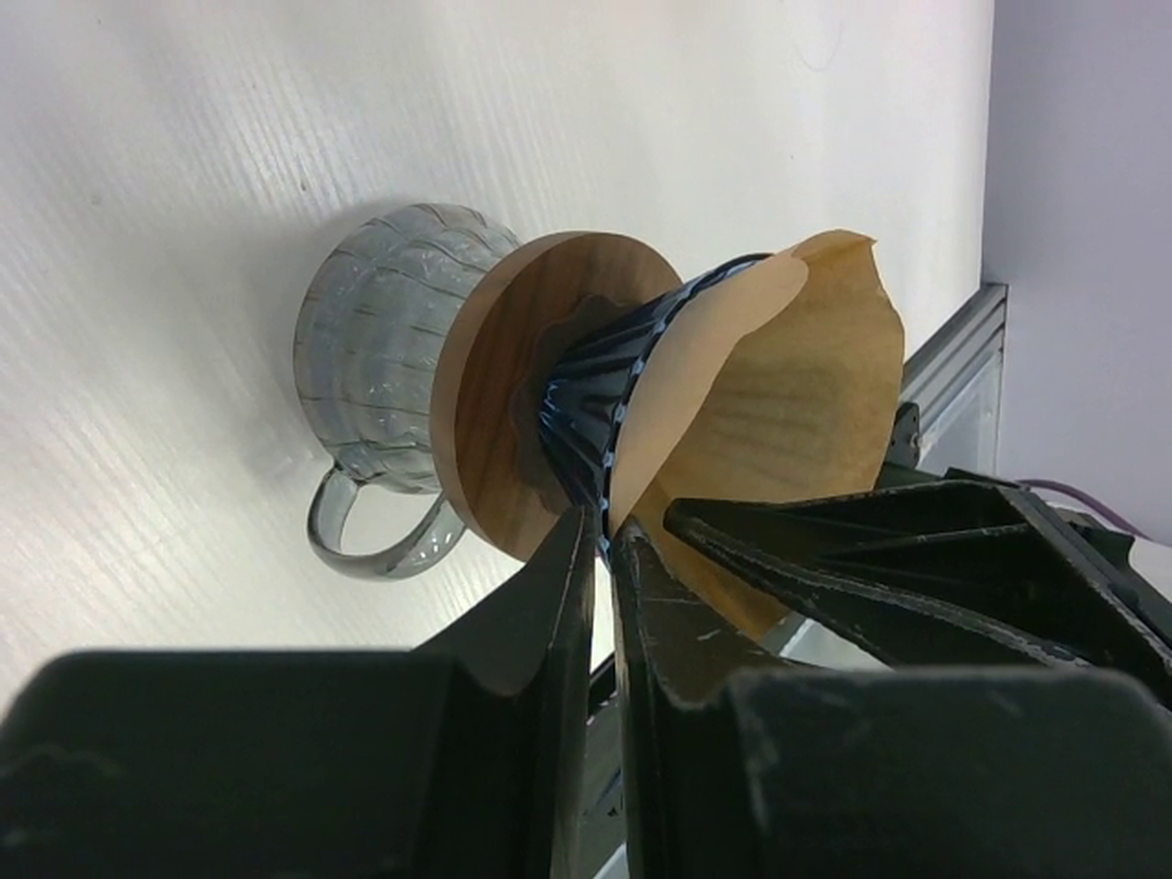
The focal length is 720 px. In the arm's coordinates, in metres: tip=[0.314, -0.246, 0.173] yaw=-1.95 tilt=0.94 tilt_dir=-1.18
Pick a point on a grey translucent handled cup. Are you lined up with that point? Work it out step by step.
Grey translucent handled cup: pixel (385, 297)
Where the gripper would land if lowered vertically: (465, 478)
Offset right in the image ~ 0.015 m (measured in the arm's xy plane; from this camera angle, the point appears left of the landing spot)
Offset up in the image ~ 0.043 m
Image right, in the arm's axes = (cos(yaw), sin(yaw)) = (cos(-1.95), sin(-1.95)) = (-0.370, -0.929)
Image up, in the arm's axes = (-sin(yaw), cos(yaw)) = (0.929, -0.370)
Move = offset right * image right + offset up * image up = 0.015 * (-0.370, -0.929) + 0.043 * (0.929, -0.370) = (0.034, -0.030) m
Target = tip + move = (0.314, -0.246) + (0.034, -0.030) = (0.348, -0.276) m
Distance to move = sqrt(0.034**2 + (-0.030)**2) = 0.045 m
Lined up (within 0.02 m)? 0.045 >= 0.02, so no
